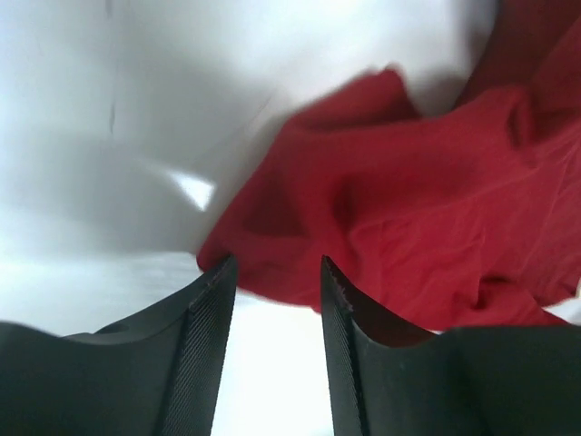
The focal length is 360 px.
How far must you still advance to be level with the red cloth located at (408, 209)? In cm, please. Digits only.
2.1
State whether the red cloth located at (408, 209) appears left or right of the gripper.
right
